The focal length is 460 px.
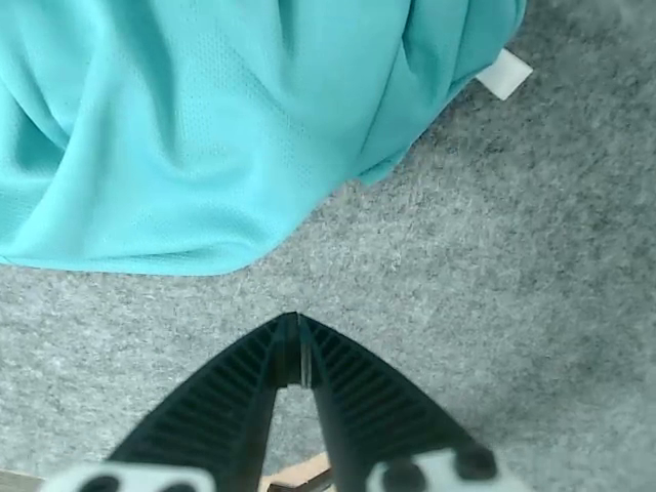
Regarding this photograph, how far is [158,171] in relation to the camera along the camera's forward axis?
0.15 m

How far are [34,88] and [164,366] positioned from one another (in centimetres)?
12.7

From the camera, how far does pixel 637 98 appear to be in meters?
0.17

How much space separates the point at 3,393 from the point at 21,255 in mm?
95

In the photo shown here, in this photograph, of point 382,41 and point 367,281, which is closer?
point 382,41

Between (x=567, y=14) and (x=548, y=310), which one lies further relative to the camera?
(x=548, y=310)

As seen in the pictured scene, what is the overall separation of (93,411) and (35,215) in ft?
0.38

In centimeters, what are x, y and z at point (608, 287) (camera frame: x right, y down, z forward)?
(12.5, 1.8, 20.7)

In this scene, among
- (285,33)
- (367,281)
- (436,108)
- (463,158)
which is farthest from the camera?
(367,281)

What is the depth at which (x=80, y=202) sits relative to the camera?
15.0cm

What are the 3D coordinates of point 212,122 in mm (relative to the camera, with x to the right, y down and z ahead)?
(-36, -39, 146)

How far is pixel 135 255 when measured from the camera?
0.18m

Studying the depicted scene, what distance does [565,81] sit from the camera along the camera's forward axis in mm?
164

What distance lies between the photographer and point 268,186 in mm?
155

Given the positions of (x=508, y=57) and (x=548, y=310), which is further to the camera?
(x=548, y=310)

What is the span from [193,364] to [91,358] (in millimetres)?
45

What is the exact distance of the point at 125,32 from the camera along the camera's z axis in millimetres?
123

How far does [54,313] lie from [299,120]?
0.14 metres

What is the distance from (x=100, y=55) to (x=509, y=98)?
5.20 inches

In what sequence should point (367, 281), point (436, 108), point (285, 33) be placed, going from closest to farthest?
point (285, 33), point (436, 108), point (367, 281)

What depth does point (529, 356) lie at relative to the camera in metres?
0.22

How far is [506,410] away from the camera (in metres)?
0.24

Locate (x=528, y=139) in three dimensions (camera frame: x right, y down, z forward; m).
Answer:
(0.075, -0.040, 0.173)
